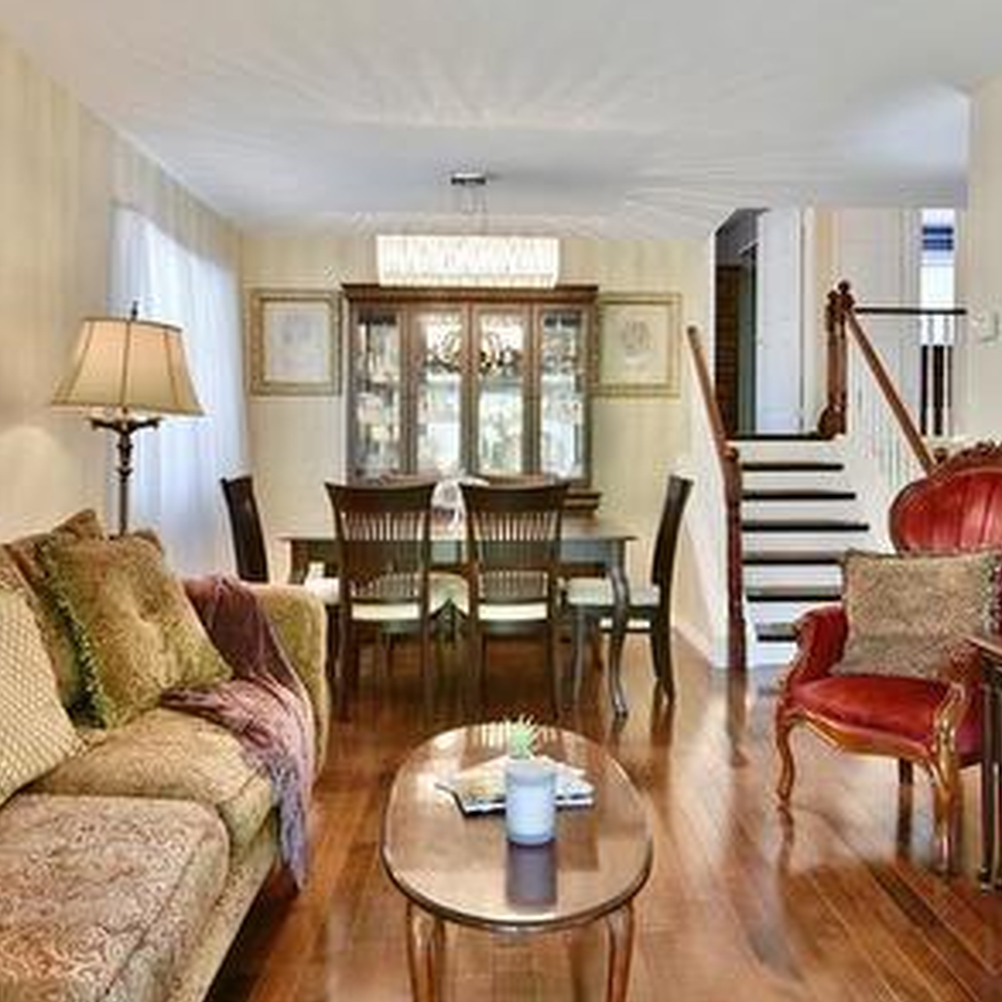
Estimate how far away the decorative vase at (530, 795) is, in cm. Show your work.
Opposite edges: (532, 755), (532, 846)
Real span ≈ 16.1 cm
Span in pixels = 846 - 755 = 91 px
Focal length ≈ 990 px
Depth = focal length * real span / span in pixels = 990 * 16.1 / 91 = 175.2 cm
